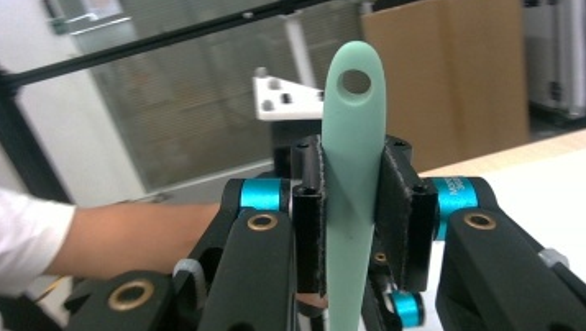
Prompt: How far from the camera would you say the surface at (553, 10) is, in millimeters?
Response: Its depth is about 1698 millimeters.

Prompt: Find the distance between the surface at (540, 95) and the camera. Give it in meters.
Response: Roughly 1.969 meters from the viewpoint.

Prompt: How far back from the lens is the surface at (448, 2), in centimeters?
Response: Depth: 160.1 centimeters.

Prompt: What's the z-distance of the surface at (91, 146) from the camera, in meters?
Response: 2.579 meters from the camera.

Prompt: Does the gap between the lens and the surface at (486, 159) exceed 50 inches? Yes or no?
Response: no

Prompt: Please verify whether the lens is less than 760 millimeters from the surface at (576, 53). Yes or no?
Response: no

